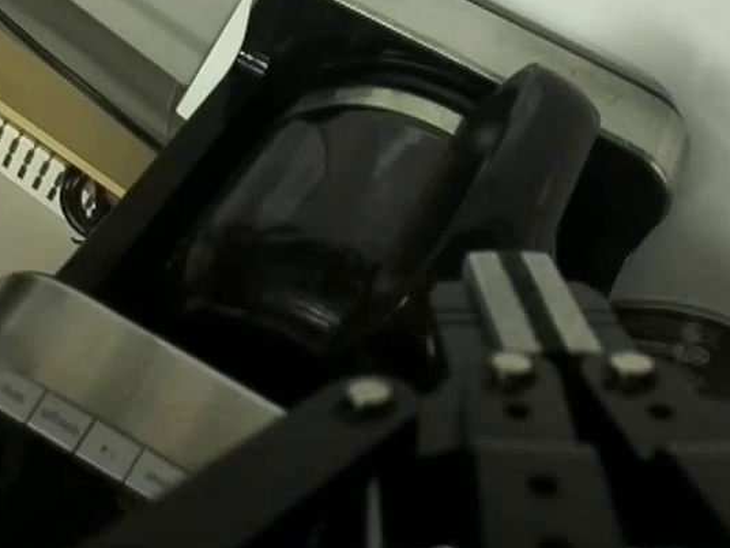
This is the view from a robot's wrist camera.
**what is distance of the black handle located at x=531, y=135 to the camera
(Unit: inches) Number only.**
13.3

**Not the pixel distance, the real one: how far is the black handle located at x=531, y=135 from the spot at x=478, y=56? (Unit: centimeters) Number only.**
8.8

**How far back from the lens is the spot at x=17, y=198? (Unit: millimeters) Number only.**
712

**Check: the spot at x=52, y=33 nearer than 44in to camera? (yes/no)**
yes

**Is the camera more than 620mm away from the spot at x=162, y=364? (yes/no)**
no

